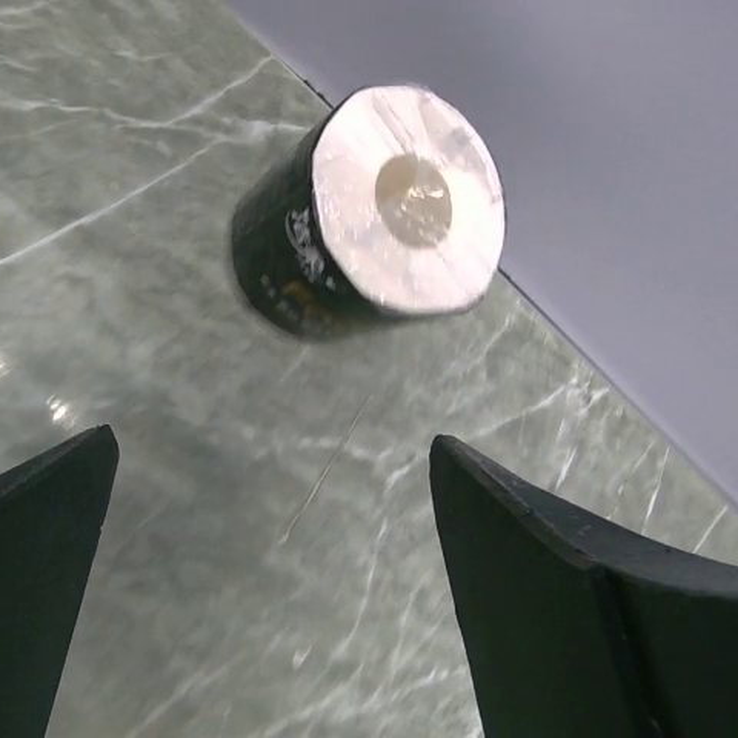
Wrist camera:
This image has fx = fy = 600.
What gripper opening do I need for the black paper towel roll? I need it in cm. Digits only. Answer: 9.0
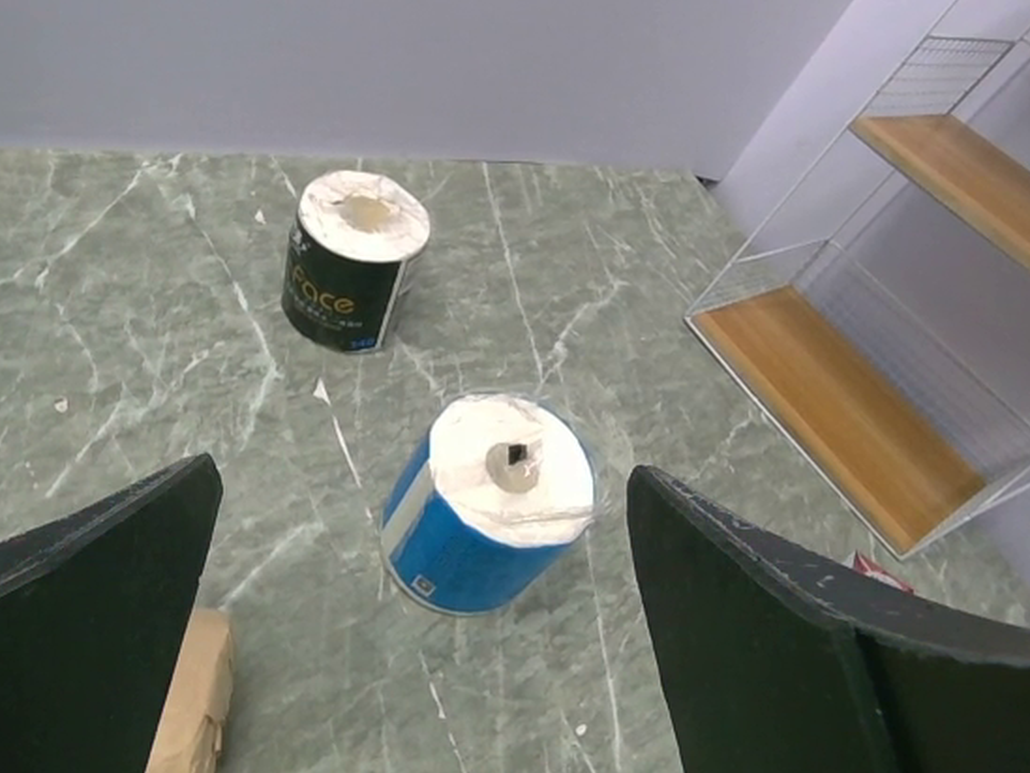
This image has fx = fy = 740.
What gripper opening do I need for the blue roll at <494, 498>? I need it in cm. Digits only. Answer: 10.3
